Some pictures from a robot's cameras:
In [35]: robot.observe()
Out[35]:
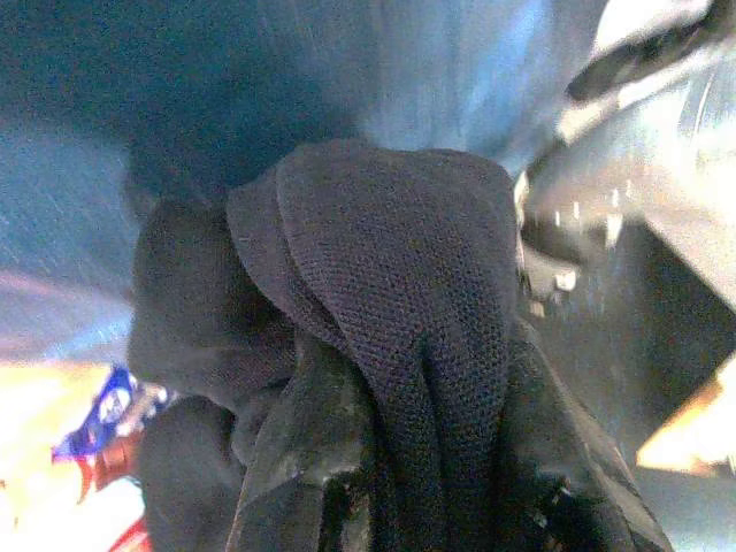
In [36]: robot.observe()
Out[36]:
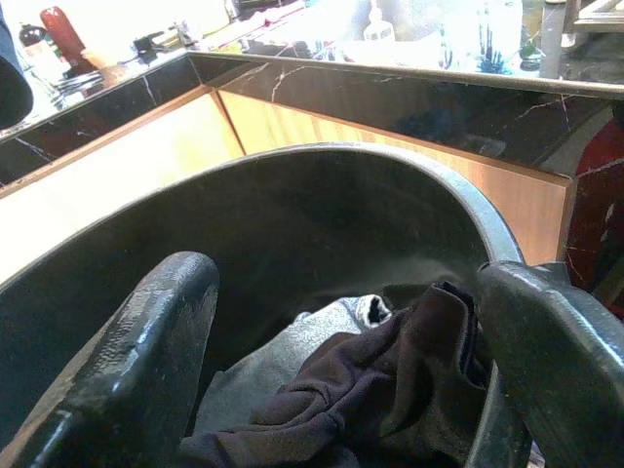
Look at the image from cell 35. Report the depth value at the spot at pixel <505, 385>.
6 cm.
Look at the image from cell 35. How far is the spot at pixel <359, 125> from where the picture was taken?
21 cm.
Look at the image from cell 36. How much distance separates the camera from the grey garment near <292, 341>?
27 cm.
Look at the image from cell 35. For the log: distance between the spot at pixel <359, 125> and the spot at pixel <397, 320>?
16 cm.
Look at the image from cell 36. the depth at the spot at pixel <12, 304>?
25 cm.
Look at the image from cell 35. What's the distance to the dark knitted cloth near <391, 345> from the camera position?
6 cm.
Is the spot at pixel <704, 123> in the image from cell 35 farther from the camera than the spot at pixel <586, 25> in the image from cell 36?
No.
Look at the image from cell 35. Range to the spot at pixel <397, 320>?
6 cm.
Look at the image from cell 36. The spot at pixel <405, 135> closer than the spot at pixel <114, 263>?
No.
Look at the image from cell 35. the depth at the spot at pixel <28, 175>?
12 cm.
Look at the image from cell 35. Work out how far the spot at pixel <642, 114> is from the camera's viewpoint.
30 cm.
